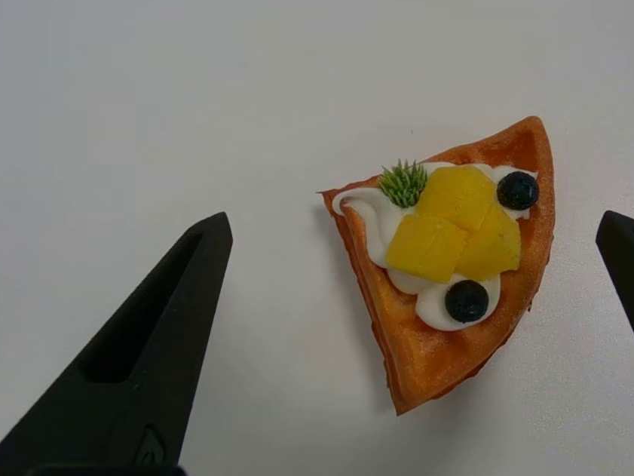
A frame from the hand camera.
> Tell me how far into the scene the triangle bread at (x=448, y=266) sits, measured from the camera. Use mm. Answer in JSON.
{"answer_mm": 148}
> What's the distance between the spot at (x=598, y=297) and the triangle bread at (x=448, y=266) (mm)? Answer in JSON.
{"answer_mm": 77}
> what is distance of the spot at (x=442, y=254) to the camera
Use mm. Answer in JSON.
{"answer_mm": 147}
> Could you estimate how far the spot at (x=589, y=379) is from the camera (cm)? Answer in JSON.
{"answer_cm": 17.3}
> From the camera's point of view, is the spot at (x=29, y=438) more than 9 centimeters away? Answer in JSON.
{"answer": false}
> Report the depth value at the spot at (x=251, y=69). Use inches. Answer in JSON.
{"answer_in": 9.3}
